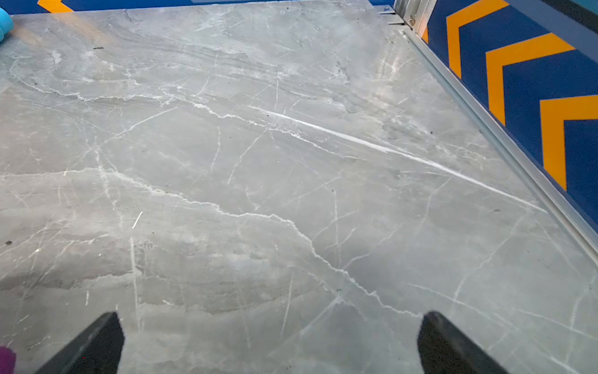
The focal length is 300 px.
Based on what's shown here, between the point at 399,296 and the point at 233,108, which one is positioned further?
the point at 233,108

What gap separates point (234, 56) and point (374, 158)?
0.581 feet

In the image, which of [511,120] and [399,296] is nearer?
[399,296]

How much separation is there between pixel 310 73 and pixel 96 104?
0.659 ft

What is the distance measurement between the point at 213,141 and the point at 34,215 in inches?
4.97

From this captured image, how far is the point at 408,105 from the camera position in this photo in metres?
0.284

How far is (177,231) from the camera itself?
18.9 centimetres

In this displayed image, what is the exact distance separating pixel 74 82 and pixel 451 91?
1.188ft

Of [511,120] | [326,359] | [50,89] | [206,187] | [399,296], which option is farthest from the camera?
[511,120]

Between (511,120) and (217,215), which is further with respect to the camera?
(511,120)

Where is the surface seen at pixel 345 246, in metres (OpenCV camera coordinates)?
(0.028, 0.034, 0.198)

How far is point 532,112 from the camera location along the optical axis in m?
0.323

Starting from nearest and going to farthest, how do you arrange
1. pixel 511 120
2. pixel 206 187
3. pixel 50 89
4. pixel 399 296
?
pixel 399 296
pixel 206 187
pixel 50 89
pixel 511 120

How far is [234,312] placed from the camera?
0.168m

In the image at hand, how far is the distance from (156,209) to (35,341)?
3.34 inches

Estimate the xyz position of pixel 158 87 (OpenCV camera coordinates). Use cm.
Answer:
(-13.3, -8.7, 26.5)

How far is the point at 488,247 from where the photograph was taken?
21.0 cm

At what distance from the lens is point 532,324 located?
0.186 meters

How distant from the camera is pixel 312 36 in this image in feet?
1.119

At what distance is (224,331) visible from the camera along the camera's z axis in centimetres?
16.2

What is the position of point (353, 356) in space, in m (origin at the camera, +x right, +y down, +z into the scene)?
(0.026, 0.079, 0.165)

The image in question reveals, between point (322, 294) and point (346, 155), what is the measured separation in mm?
103

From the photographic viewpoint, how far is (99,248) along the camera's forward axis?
0.581 feet
